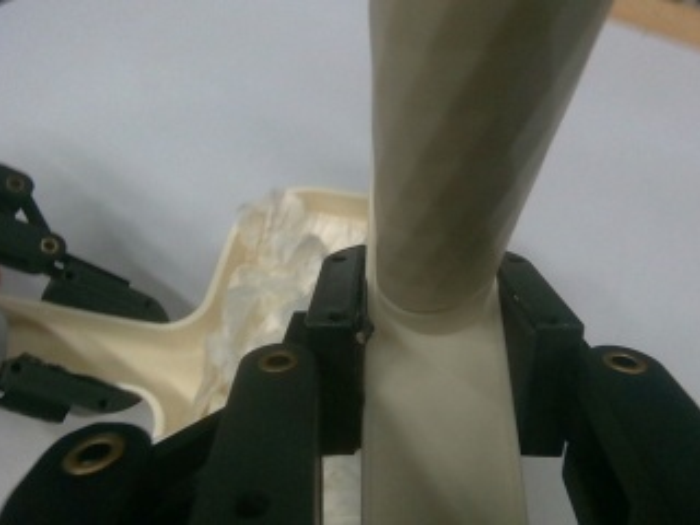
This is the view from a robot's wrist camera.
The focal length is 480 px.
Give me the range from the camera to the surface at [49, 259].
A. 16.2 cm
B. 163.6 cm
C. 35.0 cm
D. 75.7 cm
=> A
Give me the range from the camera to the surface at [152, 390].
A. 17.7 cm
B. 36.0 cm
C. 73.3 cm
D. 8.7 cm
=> A
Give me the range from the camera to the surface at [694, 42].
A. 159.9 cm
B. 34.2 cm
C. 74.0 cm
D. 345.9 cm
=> B
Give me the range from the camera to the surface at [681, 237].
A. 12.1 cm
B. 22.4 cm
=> B
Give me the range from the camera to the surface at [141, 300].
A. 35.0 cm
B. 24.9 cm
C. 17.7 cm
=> C
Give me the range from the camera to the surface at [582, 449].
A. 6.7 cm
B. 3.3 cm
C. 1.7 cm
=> A
